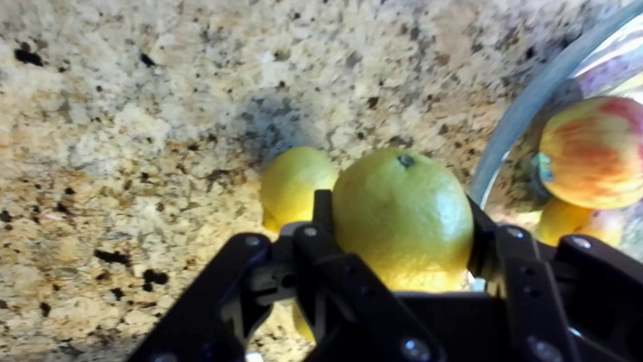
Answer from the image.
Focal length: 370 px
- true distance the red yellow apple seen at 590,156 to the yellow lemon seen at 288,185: 20.6 cm.
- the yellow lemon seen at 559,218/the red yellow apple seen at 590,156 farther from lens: The yellow lemon.
